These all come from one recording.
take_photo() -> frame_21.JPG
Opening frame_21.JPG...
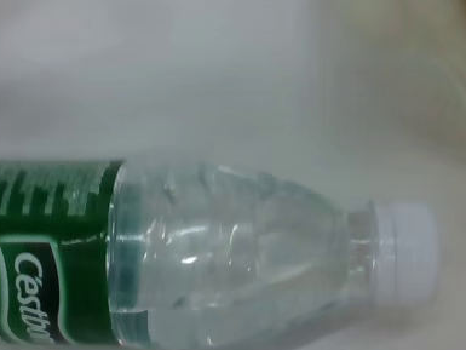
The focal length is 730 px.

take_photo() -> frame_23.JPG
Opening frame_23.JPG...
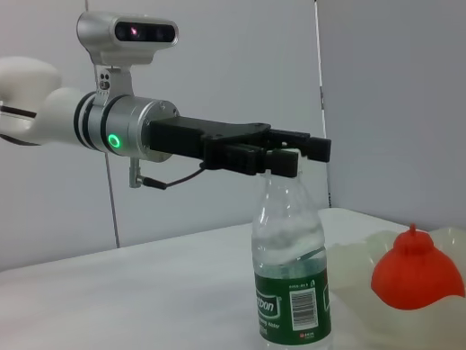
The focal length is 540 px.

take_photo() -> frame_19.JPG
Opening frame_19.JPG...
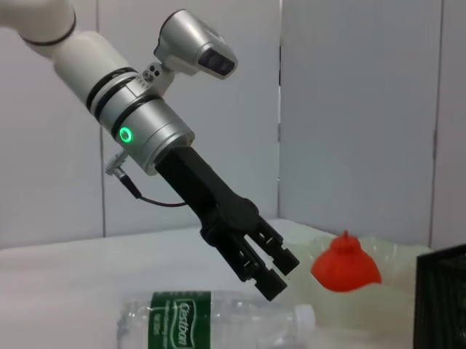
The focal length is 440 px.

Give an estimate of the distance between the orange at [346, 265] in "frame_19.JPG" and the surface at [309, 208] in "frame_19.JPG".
The distance is about 460 millimeters.
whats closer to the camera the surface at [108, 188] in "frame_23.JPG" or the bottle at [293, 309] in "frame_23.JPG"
The bottle at [293, 309] in "frame_23.JPG", it seems.
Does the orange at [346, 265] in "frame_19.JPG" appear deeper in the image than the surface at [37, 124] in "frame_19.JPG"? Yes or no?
No
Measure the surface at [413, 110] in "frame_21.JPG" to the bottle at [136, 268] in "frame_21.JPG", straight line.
Best guess: 140 millimeters.
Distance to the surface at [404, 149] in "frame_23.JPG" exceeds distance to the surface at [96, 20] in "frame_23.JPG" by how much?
384 millimeters farther.
